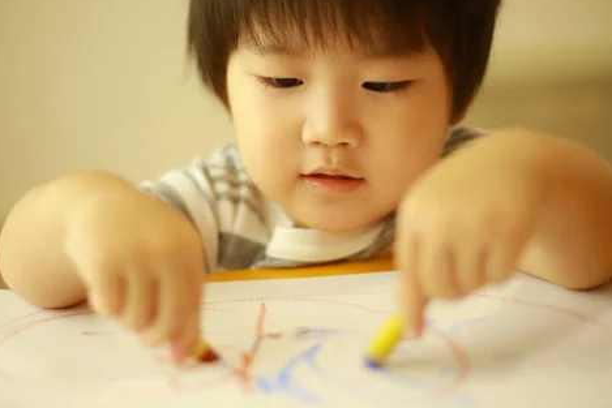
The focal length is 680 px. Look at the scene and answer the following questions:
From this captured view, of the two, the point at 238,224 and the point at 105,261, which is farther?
the point at 238,224

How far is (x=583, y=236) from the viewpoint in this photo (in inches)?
14.3

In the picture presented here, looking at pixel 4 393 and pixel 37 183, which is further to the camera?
pixel 37 183

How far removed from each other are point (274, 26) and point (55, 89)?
586mm

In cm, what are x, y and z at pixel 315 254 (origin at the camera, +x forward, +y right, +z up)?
(50, 1, -4)

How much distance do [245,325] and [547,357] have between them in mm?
147

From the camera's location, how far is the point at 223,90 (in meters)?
0.50

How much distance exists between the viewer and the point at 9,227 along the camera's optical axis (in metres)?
0.40

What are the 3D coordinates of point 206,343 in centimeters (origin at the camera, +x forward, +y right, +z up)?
(32, -5, -7)

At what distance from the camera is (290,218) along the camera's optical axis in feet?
1.72

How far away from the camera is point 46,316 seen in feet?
1.22

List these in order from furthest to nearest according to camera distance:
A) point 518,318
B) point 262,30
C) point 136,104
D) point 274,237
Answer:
point 136,104, point 274,237, point 262,30, point 518,318

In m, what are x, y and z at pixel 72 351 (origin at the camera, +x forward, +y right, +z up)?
(0.33, -0.11, -0.07)

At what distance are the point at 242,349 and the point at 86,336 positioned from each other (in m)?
0.08

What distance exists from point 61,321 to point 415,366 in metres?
0.19

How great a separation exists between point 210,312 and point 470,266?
158 mm

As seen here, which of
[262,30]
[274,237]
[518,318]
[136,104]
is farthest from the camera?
[136,104]

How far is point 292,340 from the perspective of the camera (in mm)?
328

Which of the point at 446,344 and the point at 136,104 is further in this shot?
the point at 136,104

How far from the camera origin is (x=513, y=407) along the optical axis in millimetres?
260

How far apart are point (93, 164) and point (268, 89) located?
579 millimetres

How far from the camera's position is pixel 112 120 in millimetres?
910

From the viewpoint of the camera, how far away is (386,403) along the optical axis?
0.27m
